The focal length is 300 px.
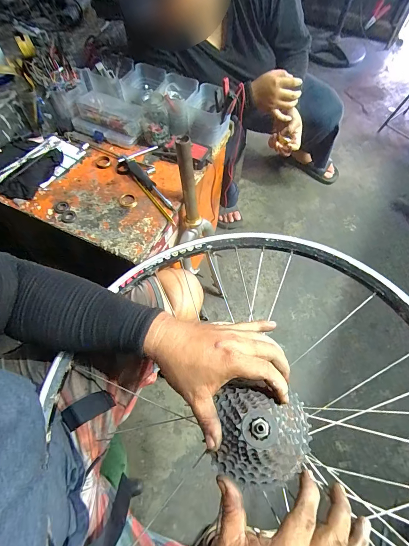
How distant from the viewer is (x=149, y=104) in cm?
68.5

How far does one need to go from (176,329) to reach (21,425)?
0.198 m

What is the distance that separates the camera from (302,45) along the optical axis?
80.4cm

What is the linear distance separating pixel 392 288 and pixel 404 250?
95.7cm

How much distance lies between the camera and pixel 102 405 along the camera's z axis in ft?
1.466

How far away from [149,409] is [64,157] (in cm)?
72.4

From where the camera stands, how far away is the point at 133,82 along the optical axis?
2.490 ft

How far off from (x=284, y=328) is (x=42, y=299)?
81.3 centimetres

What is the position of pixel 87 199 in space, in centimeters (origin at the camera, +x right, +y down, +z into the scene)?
(-25.7, -16.1, 66.1)

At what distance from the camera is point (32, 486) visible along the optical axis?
319 millimetres

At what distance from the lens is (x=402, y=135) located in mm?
1542

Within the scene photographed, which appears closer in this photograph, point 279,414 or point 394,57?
point 279,414

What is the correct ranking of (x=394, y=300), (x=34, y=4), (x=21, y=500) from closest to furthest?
1. (x=21, y=500)
2. (x=394, y=300)
3. (x=34, y=4)

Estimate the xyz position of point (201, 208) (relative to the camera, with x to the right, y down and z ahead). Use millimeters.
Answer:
(-8, -174, 817)

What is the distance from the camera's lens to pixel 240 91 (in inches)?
25.74

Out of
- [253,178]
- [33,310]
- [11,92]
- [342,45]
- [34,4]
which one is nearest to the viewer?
[33,310]

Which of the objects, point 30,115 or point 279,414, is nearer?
point 279,414

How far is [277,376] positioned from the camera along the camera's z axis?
33.9 cm

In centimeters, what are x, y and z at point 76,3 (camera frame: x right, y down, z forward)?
(-33.8, -71.0, 79.5)

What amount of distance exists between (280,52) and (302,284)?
70.7cm

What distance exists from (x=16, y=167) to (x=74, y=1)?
510 mm

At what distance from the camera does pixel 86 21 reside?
2.751 feet

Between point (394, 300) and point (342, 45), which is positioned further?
point (342, 45)
